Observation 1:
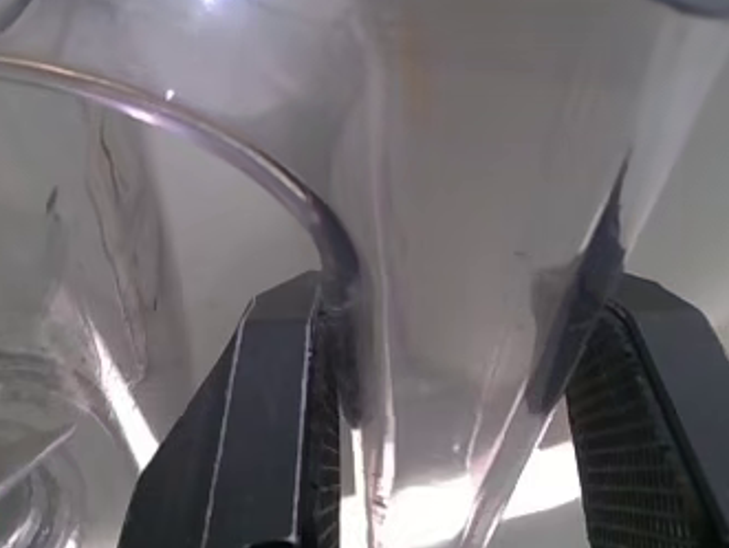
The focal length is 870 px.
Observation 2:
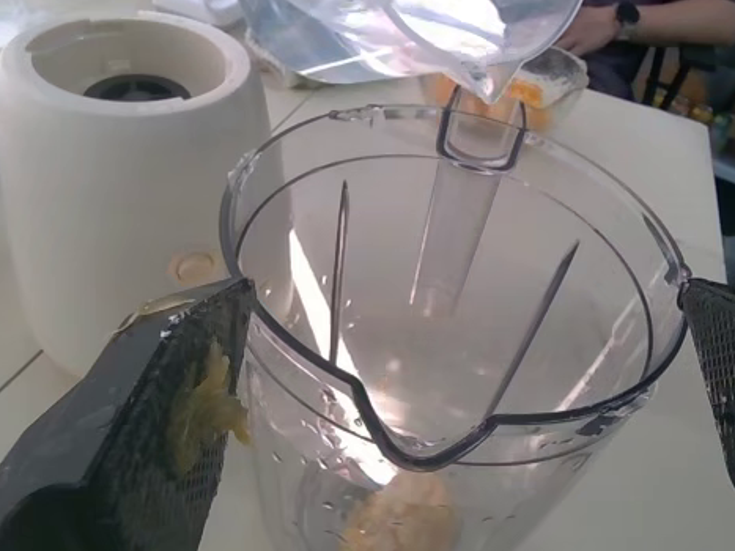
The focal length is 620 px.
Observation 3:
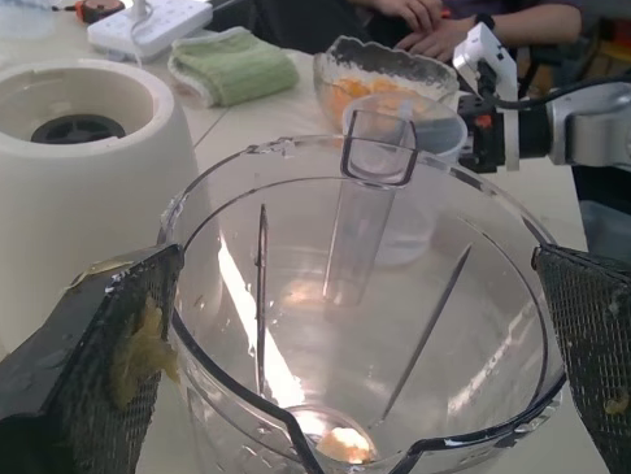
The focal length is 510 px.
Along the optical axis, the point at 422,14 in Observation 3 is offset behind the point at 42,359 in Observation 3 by 920 mm.
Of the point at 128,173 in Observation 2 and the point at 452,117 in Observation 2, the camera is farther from the point at 128,173 in Observation 2.
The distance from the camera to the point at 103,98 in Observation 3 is 288 mm.
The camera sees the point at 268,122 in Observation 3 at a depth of 561 mm.
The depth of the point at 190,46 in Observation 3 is 594 mm.
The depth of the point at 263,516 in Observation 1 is 61 mm.
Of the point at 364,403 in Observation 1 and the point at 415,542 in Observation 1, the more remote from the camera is the point at 415,542 in Observation 1.
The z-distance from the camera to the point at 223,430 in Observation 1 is 67 mm.
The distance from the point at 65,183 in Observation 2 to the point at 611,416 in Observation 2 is 223 mm.
